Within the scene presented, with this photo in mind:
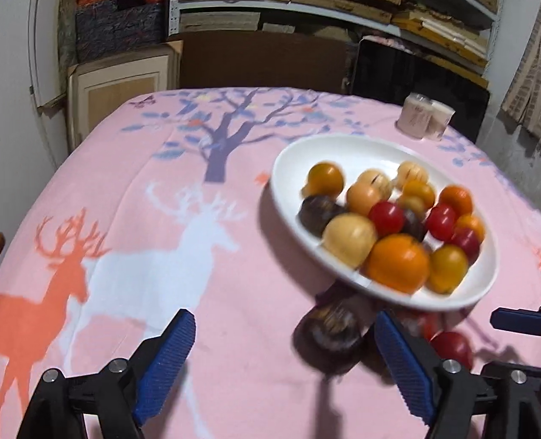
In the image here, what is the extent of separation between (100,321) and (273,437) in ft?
0.454

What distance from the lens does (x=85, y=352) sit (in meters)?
0.128

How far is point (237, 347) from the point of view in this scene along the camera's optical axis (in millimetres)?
149

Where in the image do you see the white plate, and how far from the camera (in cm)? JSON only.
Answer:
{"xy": [288, 169], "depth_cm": 26.2}

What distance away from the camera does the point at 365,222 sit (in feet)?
0.593

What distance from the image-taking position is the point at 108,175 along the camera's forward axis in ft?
0.873

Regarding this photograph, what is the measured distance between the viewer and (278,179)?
0.233 m

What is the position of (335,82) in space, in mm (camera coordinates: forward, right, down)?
(1211, 328, -730)

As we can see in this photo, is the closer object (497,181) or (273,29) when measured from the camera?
(497,181)

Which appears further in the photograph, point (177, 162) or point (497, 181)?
point (497, 181)

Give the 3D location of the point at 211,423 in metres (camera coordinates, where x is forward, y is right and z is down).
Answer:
(0.110, -0.035, 0.112)

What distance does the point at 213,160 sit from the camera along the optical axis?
0.314m

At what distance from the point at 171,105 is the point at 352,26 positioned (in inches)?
48.40

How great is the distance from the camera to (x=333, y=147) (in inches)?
12.44

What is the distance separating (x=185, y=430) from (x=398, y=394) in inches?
5.36

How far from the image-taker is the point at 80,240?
0.191 metres

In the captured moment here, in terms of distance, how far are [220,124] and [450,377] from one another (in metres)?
0.418

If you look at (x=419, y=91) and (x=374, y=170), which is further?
(x=419, y=91)
